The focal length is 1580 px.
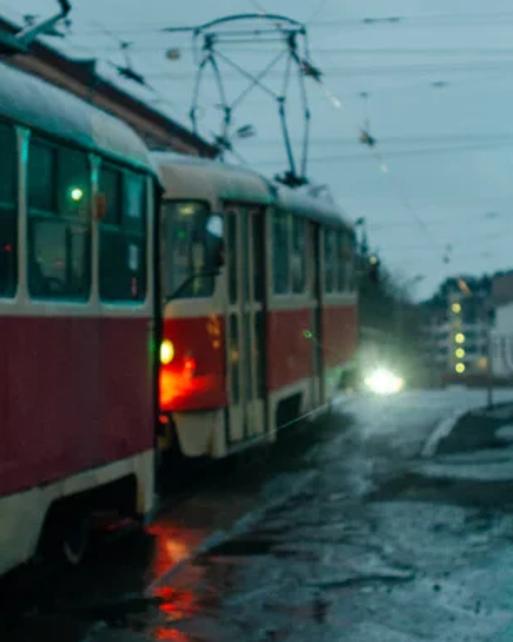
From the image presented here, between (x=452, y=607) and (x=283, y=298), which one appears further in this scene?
(x=283, y=298)

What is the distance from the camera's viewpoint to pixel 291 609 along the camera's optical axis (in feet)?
28.8

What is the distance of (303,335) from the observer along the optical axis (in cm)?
1858

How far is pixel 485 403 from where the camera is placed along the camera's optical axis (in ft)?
78.0

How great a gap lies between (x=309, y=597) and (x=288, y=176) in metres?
12.7

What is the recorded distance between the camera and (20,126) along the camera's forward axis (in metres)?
7.66

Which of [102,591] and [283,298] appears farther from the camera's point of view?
[283,298]

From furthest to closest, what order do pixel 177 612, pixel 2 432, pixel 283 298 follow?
pixel 283 298, pixel 177 612, pixel 2 432

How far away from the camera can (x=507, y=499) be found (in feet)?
43.2

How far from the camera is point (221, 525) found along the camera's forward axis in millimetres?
12239

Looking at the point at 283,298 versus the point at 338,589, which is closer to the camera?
the point at 338,589

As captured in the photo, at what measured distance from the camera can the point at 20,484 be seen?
7.71m

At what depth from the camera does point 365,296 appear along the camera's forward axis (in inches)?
1128

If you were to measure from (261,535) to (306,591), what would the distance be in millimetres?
2291

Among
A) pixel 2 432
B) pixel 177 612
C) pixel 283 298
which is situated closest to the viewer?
pixel 2 432

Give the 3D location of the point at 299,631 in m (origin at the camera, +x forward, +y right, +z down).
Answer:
(8.19, 0.23, 1.61)

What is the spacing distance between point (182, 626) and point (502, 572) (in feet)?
8.02

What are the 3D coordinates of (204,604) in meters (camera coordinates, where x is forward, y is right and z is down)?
(8.98, -0.30, 1.62)

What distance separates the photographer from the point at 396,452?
17.2 metres

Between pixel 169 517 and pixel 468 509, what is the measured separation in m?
2.41

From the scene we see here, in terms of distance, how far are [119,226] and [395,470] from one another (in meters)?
6.51

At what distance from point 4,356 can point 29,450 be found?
637mm

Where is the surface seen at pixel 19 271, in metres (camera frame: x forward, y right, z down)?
(7.67, -1.16, -0.24)
